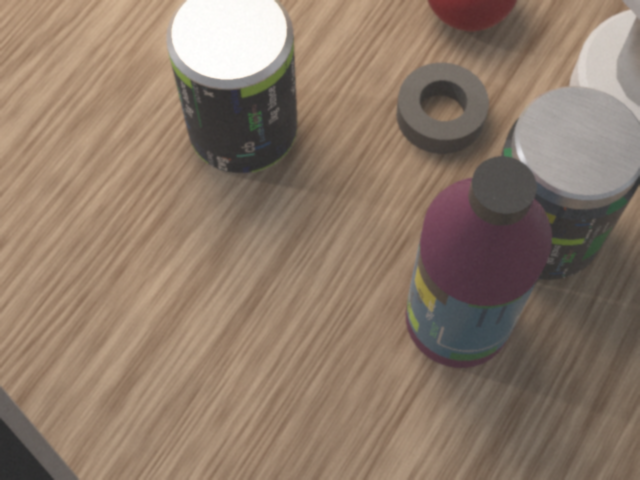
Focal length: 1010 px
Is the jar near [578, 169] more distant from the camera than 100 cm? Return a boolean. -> False
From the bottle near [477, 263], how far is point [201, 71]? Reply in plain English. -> Approximately 19.6 cm.
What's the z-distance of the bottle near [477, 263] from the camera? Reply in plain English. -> It's about 49.3 cm away.
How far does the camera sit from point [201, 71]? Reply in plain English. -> It's about 57.3 cm away.
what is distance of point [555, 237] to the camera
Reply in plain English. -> Roughly 57.6 cm.
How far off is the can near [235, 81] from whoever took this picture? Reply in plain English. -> It's about 57.2 cm away.
